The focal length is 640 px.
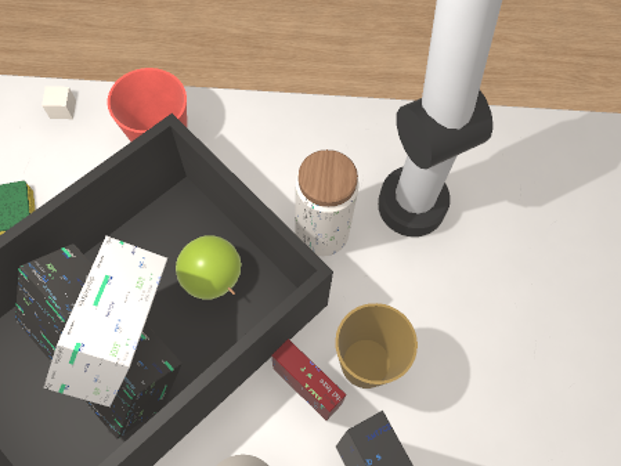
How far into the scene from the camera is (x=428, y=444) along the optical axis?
2.315 ft

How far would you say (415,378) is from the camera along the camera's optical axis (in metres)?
0.736

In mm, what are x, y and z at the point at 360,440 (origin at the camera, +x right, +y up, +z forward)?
(43, -181, 545)

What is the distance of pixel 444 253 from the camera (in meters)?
0.800

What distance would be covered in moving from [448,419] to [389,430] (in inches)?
7.70

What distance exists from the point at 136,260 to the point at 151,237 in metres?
0.187

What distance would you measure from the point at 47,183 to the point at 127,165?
0.168 metres

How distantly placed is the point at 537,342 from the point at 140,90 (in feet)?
1.891

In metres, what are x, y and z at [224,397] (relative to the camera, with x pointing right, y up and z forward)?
(-0.096, -0.185, 0.712)

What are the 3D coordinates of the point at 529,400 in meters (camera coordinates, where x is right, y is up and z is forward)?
(0.257, -0.197, 0.728)

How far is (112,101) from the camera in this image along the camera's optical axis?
30.24 inches

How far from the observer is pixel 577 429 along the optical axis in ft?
2.348

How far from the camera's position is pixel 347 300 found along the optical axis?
772 millimetres

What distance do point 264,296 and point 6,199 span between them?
329mm

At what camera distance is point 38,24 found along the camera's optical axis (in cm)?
200.3

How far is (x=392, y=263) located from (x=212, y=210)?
236 mm

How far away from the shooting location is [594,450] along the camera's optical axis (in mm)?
707

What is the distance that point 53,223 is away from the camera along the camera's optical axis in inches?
27.37
